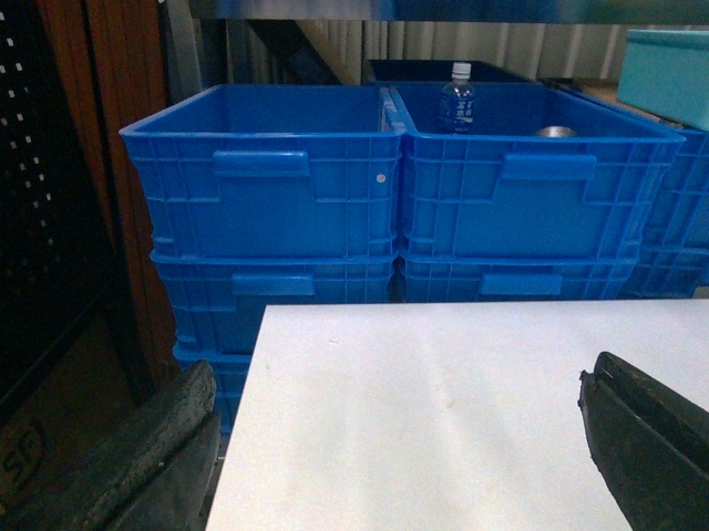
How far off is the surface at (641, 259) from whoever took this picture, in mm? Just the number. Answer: 620
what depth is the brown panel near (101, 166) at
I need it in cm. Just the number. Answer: 88.6
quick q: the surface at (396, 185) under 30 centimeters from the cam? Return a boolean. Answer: false
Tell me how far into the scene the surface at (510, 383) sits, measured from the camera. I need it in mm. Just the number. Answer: 459
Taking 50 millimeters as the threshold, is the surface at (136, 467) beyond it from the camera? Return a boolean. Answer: true
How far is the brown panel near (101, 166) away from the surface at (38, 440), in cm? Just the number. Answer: 53.5
